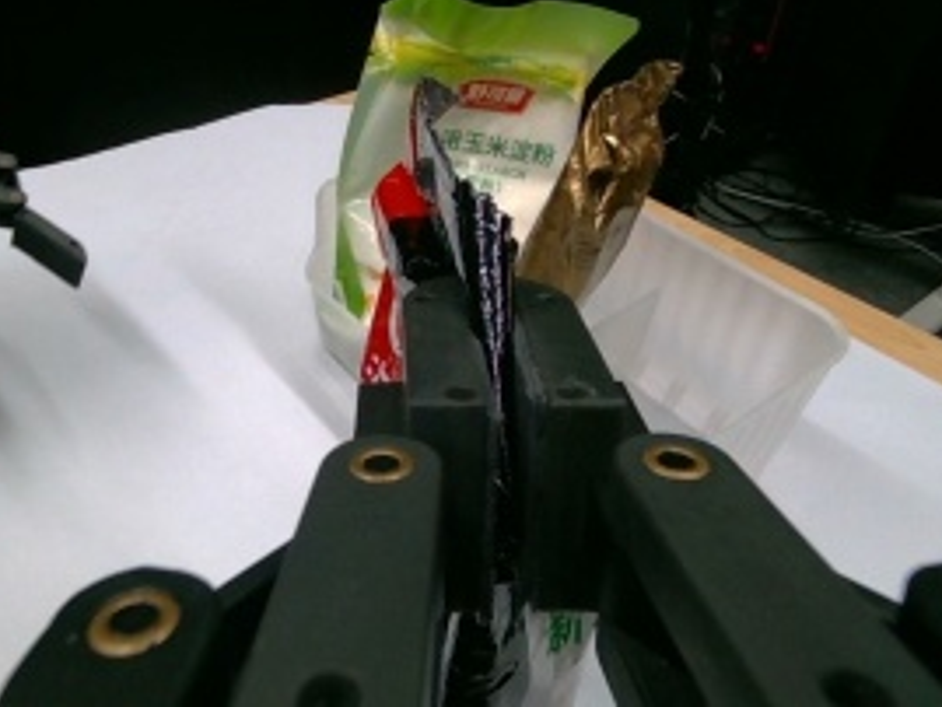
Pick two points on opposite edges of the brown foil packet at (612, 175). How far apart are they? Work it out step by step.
Real size: about 3.1 cm
Edges: (573, 157), (646, 192)
Size in pixels = sqrt((646 - 573)^2 + (192 - 157)^2) = 81 px
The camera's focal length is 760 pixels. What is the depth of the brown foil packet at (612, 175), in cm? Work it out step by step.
Distance from the camera = focal length * real size / size in pixels = 760 * 3.1 / 81 = 29.1 cm
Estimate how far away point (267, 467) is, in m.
0.360
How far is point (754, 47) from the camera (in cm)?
195.6
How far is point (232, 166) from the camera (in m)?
0.595
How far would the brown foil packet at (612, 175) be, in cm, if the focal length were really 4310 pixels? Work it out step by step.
Distance from the camera = focal length * real size / size in pixels = 4310 * 3.1 / 81 = 165.0 cm
